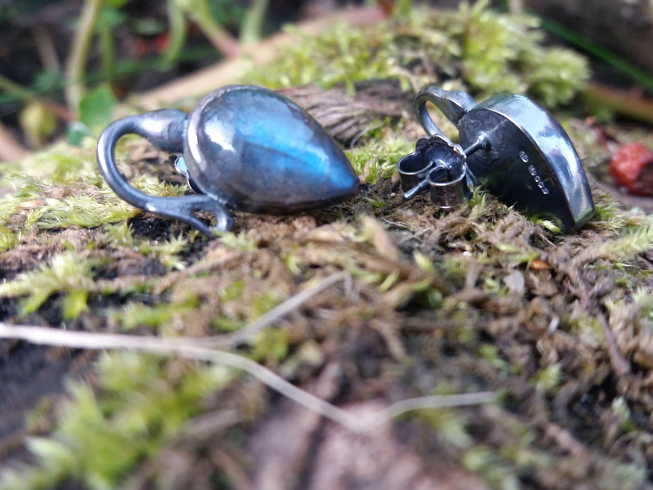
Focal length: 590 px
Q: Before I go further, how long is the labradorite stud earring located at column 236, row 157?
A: about 0.9 inches
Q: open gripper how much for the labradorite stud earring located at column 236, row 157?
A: about 0.5 inches
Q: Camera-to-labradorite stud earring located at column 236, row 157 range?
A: about 2.0 inches
